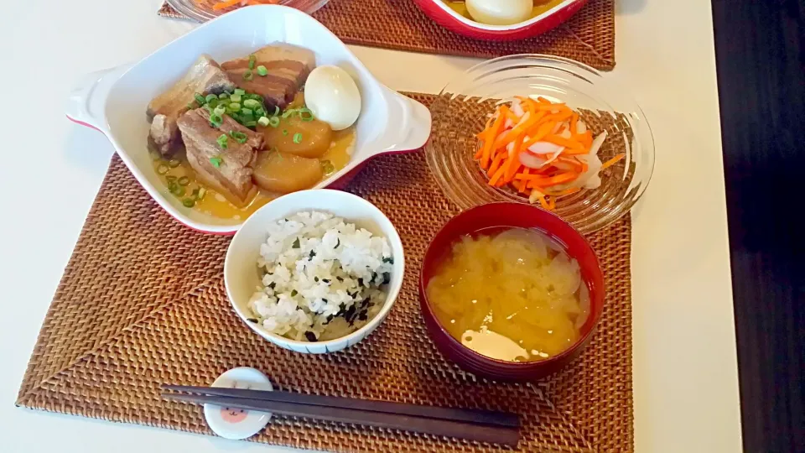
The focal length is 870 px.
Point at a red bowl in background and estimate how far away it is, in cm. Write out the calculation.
Pixel: (516, 221)
Opposite edges: (498, 379), (520, 203)
Size in pixels = √((520 - 498)² + (379 - 203)²) = 177 px
Real size ≈ 10.5 cm
Depth = focal length · real size / size in pixels = 870 · 10.5 / 177 = 51.6 cm
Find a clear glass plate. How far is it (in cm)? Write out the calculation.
Pixel: (553, 86)
Opposite edges: (432, 111), (653, 155)
Size in pixels = √((653 - 432)² + (155 - 111)²) = 225 px
Real size ≈ 16.4 cm
Depth = focal length · real size / size in pixels = 870 · 16.4 / 225 = 63.4 cm
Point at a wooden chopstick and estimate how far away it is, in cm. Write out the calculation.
Pixel: (363, 405)
Opposite edges: (164, 385), (519, 420)
Size in pixels = √((519 - 164)² + (420 - 385)²) = 357 px
Real size ≈ 21.1 cm
Depth = focal length · real size / size in pixels = 870 · 21.1 / 357 = 51.4 cm
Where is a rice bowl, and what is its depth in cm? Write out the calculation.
Pixel: (252, 273)
Opposite edges: (224, 278), (403, 253)
Size in pixels = √((403 - 224)² + (278 - 253)²) = 181 px
Real size ≈ 11.1 cm
Depth = focal length · real size / size in pixels = 870 · 11.1 / 181 = 53.4 cm
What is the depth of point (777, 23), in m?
0.64
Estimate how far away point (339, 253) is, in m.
0.53
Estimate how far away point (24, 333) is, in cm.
56.1
